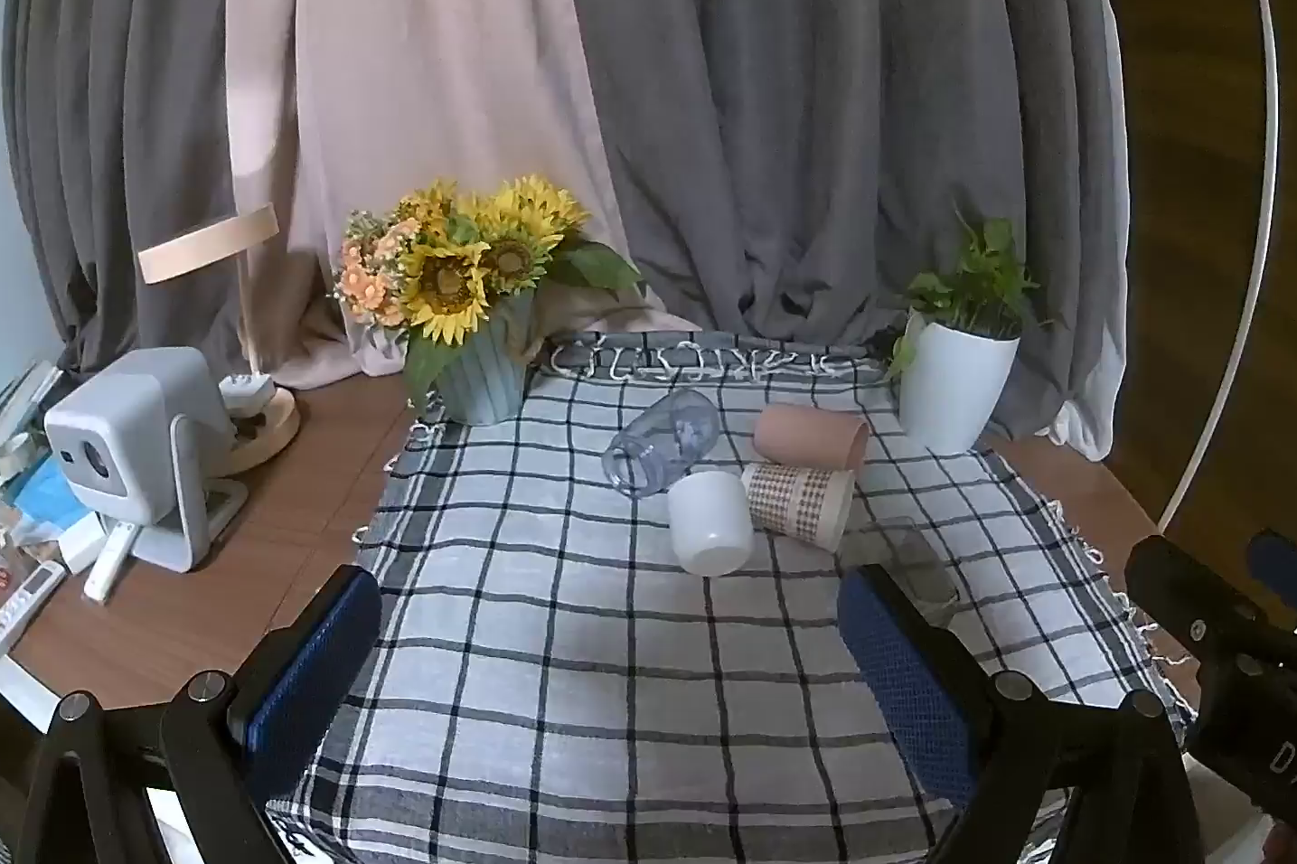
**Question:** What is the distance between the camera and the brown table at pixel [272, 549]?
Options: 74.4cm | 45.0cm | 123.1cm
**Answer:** 45.0cm

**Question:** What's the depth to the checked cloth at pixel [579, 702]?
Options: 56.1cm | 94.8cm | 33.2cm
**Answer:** 33.2cm

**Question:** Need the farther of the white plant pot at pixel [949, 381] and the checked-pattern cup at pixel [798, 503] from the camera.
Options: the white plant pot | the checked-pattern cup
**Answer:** the white plant pot

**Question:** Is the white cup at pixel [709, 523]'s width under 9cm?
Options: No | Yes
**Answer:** Yes

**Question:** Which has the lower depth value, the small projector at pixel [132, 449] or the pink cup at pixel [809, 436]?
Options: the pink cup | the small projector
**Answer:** the small projector

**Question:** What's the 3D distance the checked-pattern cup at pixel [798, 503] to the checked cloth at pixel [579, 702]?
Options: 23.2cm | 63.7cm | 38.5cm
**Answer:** 23.2cm

